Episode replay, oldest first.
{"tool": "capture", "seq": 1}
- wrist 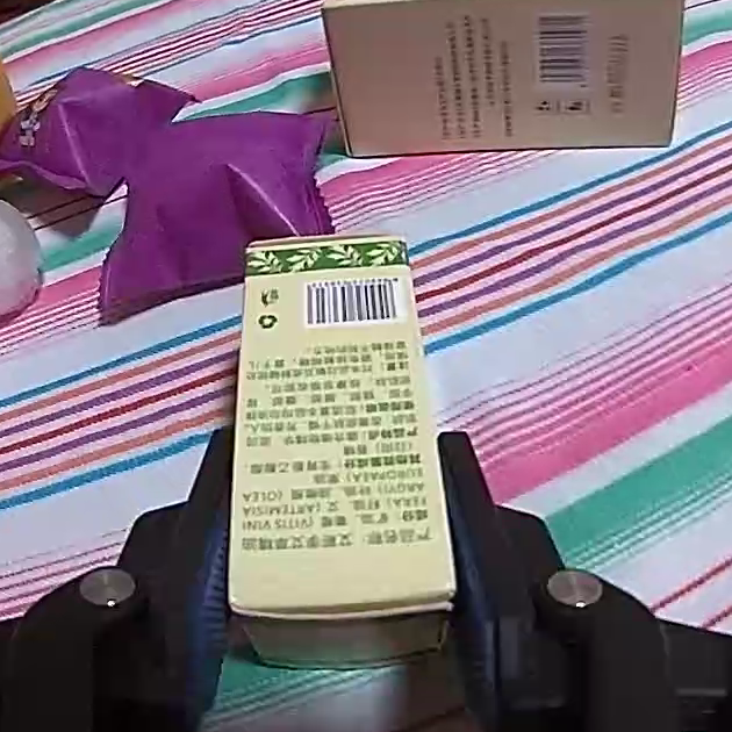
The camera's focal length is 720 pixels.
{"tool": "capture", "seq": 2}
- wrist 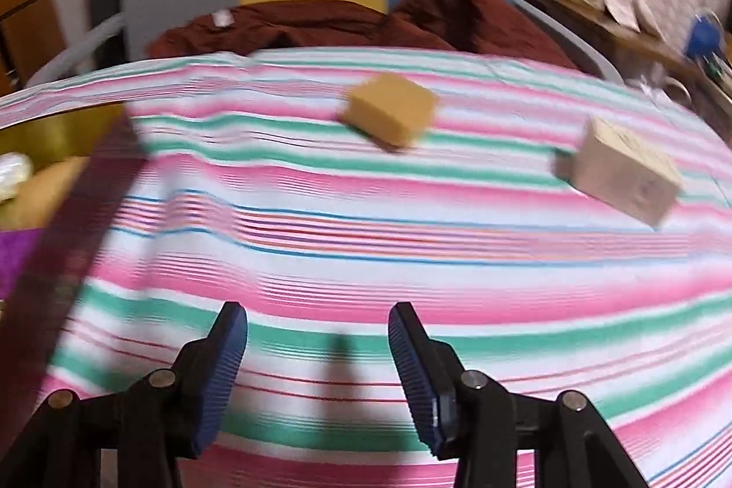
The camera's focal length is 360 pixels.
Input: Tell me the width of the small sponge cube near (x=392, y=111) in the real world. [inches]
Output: 2.7 inches.
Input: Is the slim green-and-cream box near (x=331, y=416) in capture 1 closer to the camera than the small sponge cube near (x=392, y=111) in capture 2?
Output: Yes.
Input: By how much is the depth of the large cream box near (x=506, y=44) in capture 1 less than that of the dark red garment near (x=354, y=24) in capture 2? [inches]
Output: 23.8 inches.
